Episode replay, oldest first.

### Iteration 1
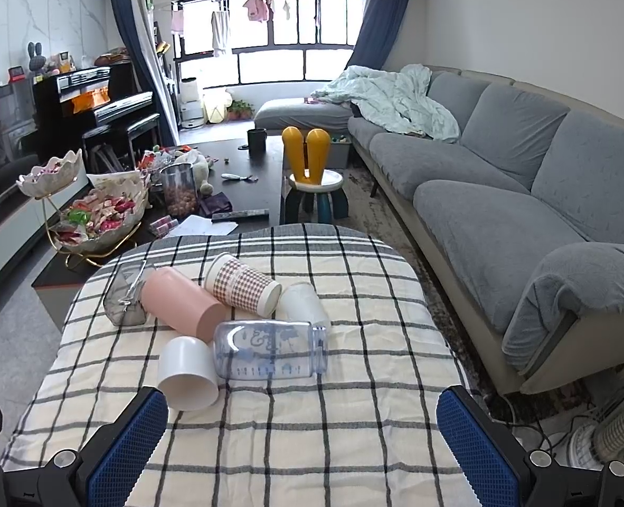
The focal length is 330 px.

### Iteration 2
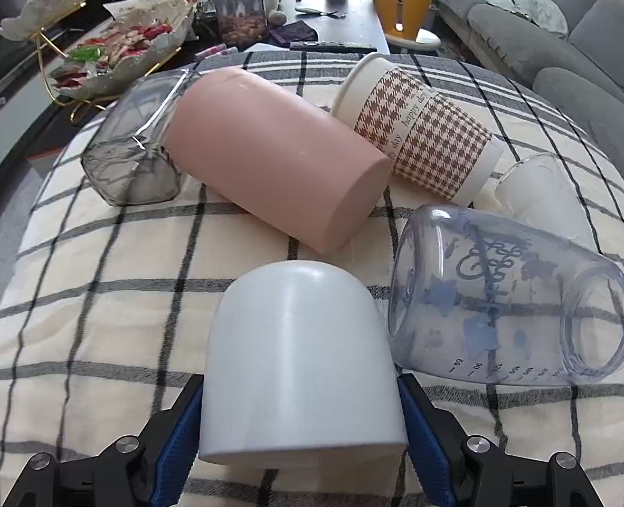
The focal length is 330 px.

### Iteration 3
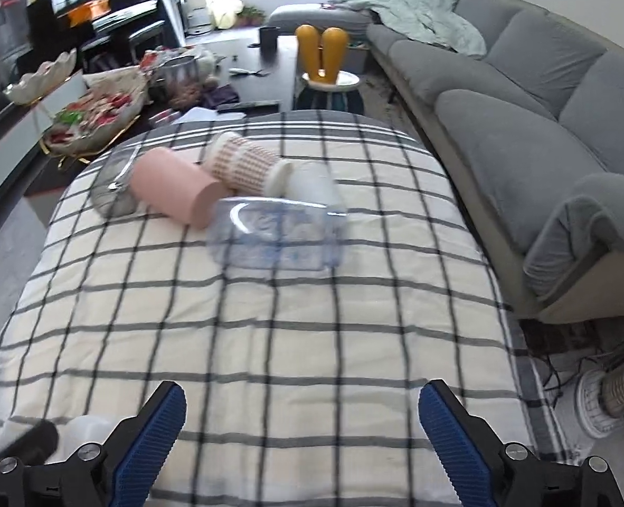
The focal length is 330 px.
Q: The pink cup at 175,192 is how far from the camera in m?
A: About 0.331 m.
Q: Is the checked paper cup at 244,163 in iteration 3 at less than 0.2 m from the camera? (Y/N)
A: N
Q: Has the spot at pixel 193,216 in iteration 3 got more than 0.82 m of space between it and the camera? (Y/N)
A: N
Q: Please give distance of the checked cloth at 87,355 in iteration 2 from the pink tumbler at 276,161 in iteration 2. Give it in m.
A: About 0.147 m, straight-line.
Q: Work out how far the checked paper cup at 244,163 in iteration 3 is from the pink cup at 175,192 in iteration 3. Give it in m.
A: Straight line: 0.084 m.
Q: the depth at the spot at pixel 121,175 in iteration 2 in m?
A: The depth is 0.177 m.
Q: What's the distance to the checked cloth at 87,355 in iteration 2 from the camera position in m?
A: Somewhere near 0.144 m.
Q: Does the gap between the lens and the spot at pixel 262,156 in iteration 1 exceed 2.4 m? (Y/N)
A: N
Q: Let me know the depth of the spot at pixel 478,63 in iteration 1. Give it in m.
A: 2.010 m, roughly.
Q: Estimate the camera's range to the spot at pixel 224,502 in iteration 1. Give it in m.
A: 0.232 m, roughly.
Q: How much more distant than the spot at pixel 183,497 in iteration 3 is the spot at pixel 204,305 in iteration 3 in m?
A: The gap is 0.115 m.
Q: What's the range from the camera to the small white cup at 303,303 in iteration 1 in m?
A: Roughly 0.410 m.
